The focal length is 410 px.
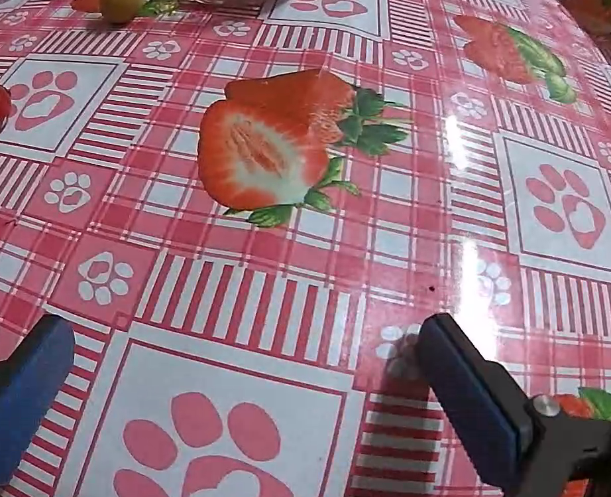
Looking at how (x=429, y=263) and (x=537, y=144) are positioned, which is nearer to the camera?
(x=429, y=263)

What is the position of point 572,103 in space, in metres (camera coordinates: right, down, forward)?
(0.167, -0.080, 0.199)

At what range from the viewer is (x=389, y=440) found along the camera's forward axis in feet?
0.344

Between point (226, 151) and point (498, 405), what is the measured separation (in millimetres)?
123

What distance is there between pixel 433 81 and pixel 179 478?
0.647 ft

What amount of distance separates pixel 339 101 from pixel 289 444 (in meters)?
0.135

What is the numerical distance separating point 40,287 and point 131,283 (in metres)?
0.032

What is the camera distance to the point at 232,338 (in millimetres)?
114

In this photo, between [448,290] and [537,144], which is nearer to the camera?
[448,290]

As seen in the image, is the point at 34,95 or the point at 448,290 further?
the point at 34,95

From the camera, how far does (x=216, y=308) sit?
11.7 cm

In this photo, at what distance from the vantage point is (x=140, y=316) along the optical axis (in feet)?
0.371

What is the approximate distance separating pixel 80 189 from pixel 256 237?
0.069 m

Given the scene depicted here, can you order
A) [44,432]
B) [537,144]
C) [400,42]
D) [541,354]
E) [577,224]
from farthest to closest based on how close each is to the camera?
[400,42] > [537,144] > [577,224] > [541,354] > [44,432]

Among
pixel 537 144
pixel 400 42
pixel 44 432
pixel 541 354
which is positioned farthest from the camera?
pixel 400 42

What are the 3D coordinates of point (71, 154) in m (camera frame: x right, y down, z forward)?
(-0.092, -0.036, 0.139)

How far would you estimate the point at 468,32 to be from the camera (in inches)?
8.67

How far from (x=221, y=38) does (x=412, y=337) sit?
0.167m

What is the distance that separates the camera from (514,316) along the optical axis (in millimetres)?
128

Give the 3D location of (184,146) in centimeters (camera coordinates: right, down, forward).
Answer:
(-4.6, -3.8, 14.7)

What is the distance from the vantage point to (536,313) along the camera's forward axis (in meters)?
0.129

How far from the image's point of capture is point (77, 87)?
0.159 metres

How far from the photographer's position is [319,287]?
4.92 inches
